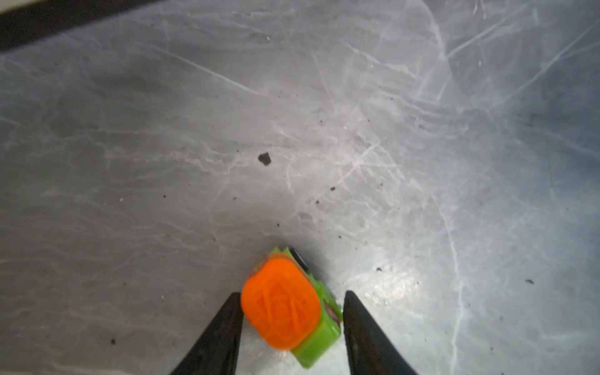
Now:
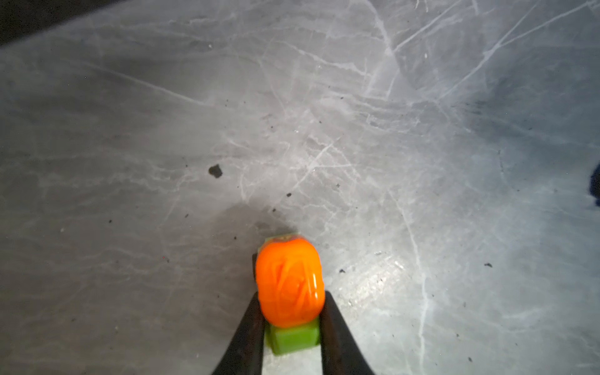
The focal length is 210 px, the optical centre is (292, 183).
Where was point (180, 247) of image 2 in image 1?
[226, 228]
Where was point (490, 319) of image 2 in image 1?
[528, 337]
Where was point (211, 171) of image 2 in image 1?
[260, 158]
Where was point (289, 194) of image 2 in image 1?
[332, 188]
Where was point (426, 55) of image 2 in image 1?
[480, 63]
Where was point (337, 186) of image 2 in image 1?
[381, 185]
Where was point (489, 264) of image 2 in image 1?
[531, 281]
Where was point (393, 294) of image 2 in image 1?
[429, 299]
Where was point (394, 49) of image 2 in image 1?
[448, 54]
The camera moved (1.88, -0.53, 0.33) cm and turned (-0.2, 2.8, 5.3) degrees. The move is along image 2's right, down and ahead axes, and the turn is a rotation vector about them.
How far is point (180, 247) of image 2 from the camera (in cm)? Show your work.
Match in image 1: (226, 228)
Lens distortion: small
Without the rotation = (226, 228) rotated by (0.2, -2.8, -5.3) degrees = (219, 234)
Parallax in x = 219 - 180 = 39 px
Pixels from centre = 219 - 292 = -73 px
Depth = (focal length · move right - pixels from centre · move ahead) / parallax = (210 · 1.88 - (-73) · 0.33) / 39 = (394.8 - (-24.09)) / 39 = 418.89 / 39 = 10.7 cm
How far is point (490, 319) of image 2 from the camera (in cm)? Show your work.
Match in image 1: (528, 337)
Lens distortion: small, but non-square pixels can throw off triangulation
Depth by eye ≈ 12.2 cm
